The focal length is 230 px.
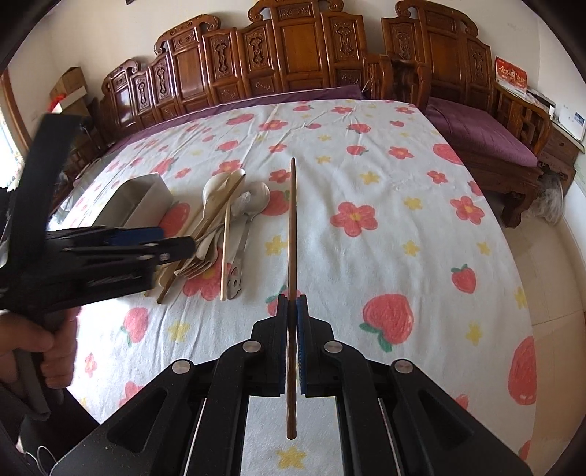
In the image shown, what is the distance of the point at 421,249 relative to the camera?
0.216m

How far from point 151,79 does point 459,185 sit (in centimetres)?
180.2

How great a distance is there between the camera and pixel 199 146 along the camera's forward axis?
466 millimetres

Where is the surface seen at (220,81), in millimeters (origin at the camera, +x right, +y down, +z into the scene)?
(-423, -980, 1025)

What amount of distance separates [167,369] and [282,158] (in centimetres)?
35.6

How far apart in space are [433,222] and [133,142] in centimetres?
165.0

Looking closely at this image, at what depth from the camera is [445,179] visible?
278mm

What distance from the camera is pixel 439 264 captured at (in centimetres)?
20.1

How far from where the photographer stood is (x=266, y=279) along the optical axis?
0.739ft

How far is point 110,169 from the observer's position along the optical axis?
578 mm

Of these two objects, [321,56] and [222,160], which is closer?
[222,160]

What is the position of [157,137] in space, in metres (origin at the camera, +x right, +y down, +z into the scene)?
(-0.467, -0.381, 0.618)

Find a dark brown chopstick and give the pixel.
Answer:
(292, 219)

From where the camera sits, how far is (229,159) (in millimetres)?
392

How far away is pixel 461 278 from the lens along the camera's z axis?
187mm

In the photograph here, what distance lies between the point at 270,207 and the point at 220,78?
1.254 m

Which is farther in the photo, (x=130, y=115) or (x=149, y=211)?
(x=130, y=115)
